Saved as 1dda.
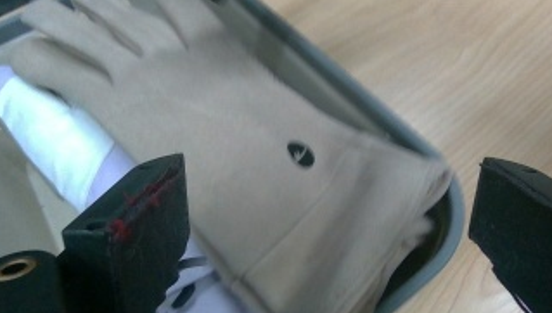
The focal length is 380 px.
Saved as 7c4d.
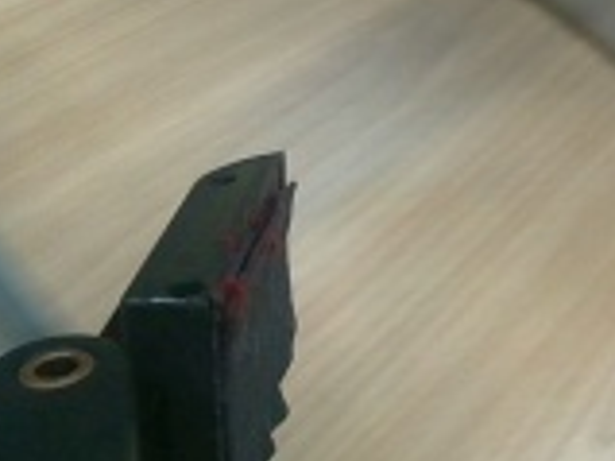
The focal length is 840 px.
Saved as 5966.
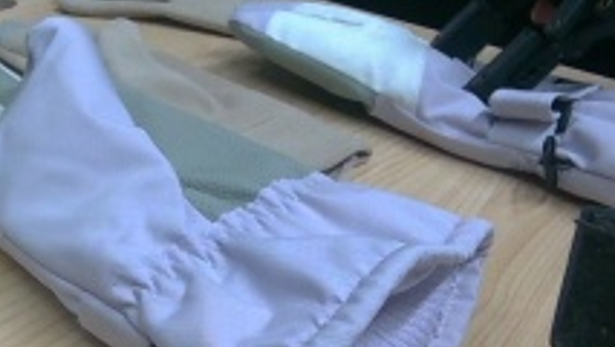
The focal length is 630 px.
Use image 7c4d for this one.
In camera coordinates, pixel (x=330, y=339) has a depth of 22.2 cm.
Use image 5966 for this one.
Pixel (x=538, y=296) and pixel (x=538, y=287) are 0.6 cm apart.
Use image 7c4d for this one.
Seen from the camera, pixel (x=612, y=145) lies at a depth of 26.3 cm.
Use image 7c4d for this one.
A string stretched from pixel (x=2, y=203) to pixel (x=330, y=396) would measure 10.1 cm.
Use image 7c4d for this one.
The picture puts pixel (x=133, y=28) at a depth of 26.5 cm.
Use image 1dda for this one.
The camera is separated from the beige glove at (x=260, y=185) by 16.1 cm.
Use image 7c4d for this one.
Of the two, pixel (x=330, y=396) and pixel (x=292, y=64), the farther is pixel (x=292, y=64).
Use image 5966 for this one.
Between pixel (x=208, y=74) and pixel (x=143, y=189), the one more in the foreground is pixel (x=143, y=189).
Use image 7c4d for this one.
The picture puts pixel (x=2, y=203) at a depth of 23.1 cm.
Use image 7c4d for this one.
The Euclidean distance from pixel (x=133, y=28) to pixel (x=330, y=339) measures 11.7 cm.
